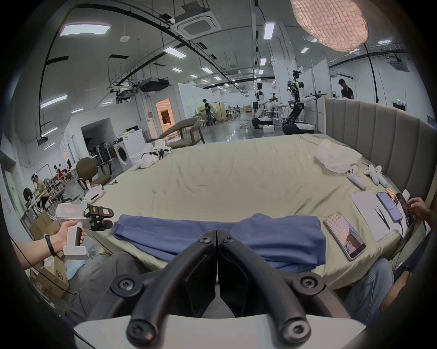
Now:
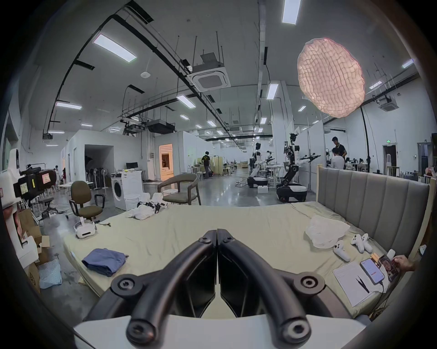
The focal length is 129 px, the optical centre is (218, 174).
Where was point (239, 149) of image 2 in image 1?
[240, 94]
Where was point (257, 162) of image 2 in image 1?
[260, 102]
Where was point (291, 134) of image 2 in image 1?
[294, 71]
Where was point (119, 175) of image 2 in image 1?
[121, 139]
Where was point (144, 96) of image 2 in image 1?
[128, 60]
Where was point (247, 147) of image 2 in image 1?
[249, 90]
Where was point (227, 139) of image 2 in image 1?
[226, 84]
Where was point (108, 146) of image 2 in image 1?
[105, 119]
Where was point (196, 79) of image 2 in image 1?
[181, 28]
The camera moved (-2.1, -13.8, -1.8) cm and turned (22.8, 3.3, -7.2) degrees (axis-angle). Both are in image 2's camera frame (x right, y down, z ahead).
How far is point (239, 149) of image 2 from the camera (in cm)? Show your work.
Match in image 1: (240, 94)
Lens distortion: too large to triangulate
Depth by eye ≈ 795.7 cm
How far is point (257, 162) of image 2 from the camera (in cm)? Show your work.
Match in image 1: (260, 102)
Lens distortion: too large to triangulate
Depth by eye ≈ 420.1 cm
